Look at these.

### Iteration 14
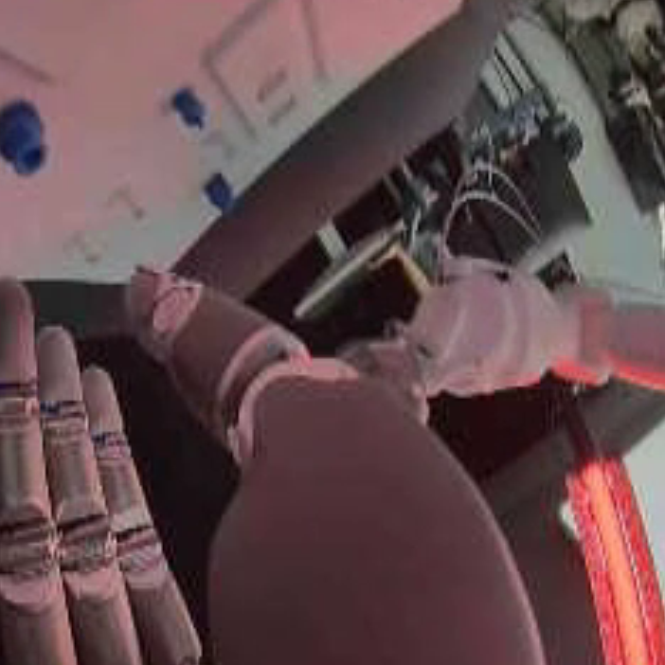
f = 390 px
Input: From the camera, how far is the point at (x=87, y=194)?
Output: Approx. 20.3 cm
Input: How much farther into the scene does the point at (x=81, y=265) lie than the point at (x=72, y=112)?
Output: Approx. 10.1 cm
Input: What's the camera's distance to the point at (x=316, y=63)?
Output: Approx. 27.5 cm
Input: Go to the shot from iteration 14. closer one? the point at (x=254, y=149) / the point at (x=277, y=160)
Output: The point at (x=254, y=149)

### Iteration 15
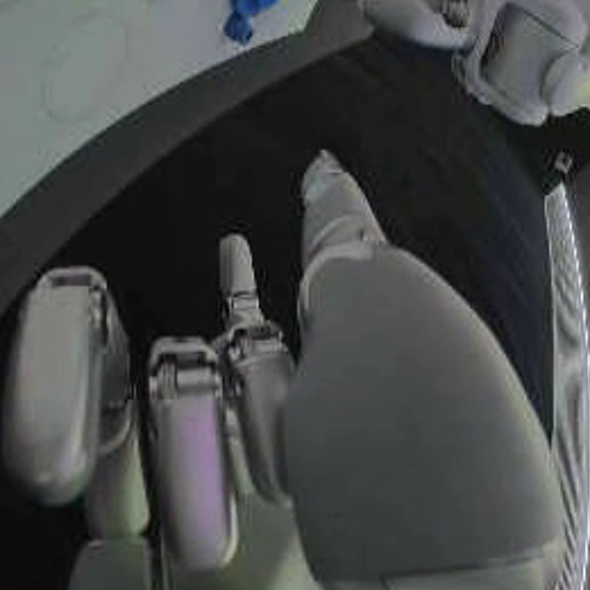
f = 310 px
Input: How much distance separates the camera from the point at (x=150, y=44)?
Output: Approx. 18.0 cm
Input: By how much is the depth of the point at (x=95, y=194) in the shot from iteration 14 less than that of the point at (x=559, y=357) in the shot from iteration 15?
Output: 114.7 cm
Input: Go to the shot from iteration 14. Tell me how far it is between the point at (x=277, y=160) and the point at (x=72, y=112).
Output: Approx. 23.5 cm
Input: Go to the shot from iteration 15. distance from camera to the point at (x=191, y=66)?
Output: Approx. 24.1 cm
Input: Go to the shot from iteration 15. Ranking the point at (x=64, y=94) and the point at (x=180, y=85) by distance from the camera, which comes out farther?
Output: The point at (x=180, y=85)
